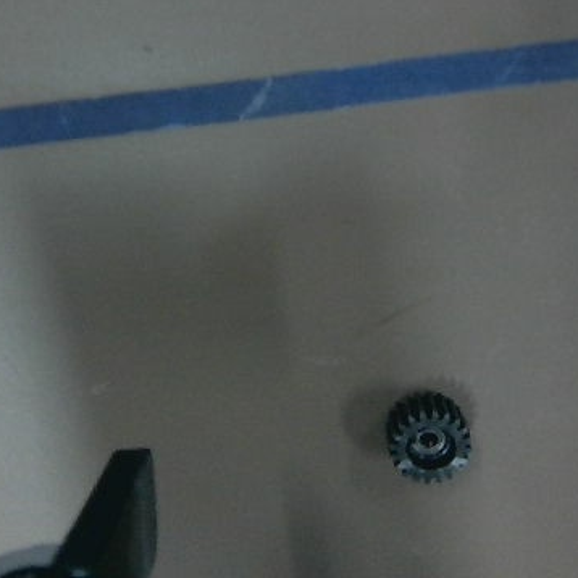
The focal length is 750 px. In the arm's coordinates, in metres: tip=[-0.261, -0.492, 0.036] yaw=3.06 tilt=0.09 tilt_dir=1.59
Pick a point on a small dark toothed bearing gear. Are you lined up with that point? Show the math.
Small dark toothed bearing gear: at (428, 431)
Where the gripper would land: (364, 372)
Gap right in the picture ≈ 0.016 m
Gap up in the picture ≈ -0.015 m
Picture right, in the arm's axes = (cos(yaw), sin(yaw)) = (cos(3.06), sin(3.06)) = (-0.997, 0.082)
Picture up, in the arm's axes = (-sin(yaw), cos(yaw)) = (-0.082, -0.997)
Move = gap right × picture right + gap up × picture up = 0.016 × (-0.997, 0.082) + (-0.015) × (-0.082, -0.997) = (-0.015, 0.016) m
Target = tip + move = (-0.261, -0.492) + (-0.015, 0.016) = (-0.276, -0.476) m
Length of the move = √((-0.015)² + 0.016²) = 0.022 m
Lined up (within 0.02 m)? 0.022 ≥ 0.02, so no
